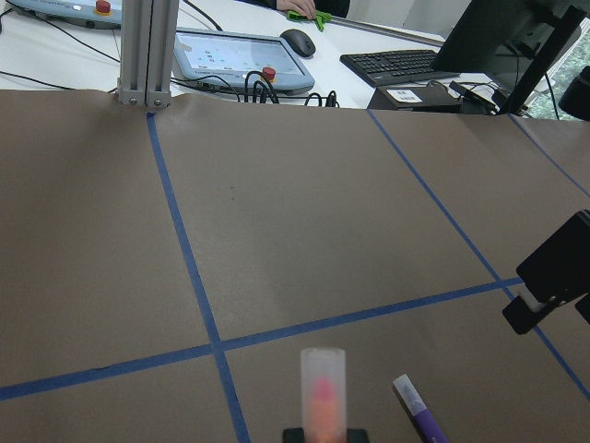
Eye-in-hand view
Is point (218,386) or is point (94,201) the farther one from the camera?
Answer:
point (94,201)
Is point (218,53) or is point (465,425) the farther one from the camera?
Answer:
point (218,53)
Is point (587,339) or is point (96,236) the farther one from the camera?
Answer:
point (587,339)
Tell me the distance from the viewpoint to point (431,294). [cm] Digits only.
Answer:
51.9
